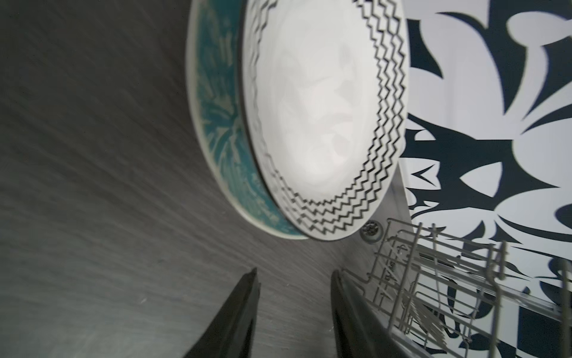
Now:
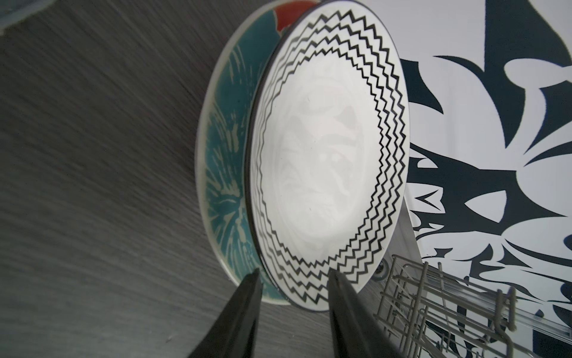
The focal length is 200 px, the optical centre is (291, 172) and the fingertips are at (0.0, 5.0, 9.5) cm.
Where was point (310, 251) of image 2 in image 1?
[306, 191]
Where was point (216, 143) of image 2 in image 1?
[207, 43]
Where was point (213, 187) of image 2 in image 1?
[204, 88]
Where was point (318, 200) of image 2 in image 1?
[318, 143]
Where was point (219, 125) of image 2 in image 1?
[211, 25]
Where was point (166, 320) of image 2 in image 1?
[158, 239]
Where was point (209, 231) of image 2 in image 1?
[201, 136]
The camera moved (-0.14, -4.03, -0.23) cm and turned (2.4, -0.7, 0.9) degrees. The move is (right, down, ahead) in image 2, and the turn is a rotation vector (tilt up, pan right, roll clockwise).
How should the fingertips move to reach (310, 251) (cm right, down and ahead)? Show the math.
In image 1: (306, 191)
Lens distortion: small, but non-square pixels can throw off triangulation
Estimated depth ≈ 16.6 cm
Right of the camera ≈ 1.6 cm
Down from the camera ≈ 6.1 cm
Offset = (right, down, depth) - fingertips = (1.6, 6.1, 16.6) - (0.0, 5.0, 9.5) = (1.6, 1.1, 7.1) cm
Would the fingertips close on that exact spot? no
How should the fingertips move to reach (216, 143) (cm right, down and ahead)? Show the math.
In image 1: (207, 43)
Lens distortion: small
With the camera's turn undone = (207, 43) rotated by (-2.4, 0.7, -0.9) degrees = (210, 56)
Disparity in y = 56 - 143 = -87 px
Pixels from centre = 56 - 172 = -116 px
Depth = (focal length · move down - pixels from centre · move ahead) / disparity = (200 · (-4.03) - (-116) · (-0.23)) / (-87) = (-806 - 26.68) / (-87) = -832.68 / (-87) = 9.6 cm
Right of the camera = (x - centre x) · depth / focal length = (216 - 291) · 9.6 / 200 = -3.6 cm
Down from the camera = (y - centre y) · depth / focal length = (143 - 172) · 9.6 / 200 = -1.4 cm
Offset = (right, down, depth) - fingertips = (-3.6, -1.4, 9.6) - (0.0, 5.0, 9.5) = (-3.6, -6.4, 0.1) cm
Would the fingertips close on that exact spot? no
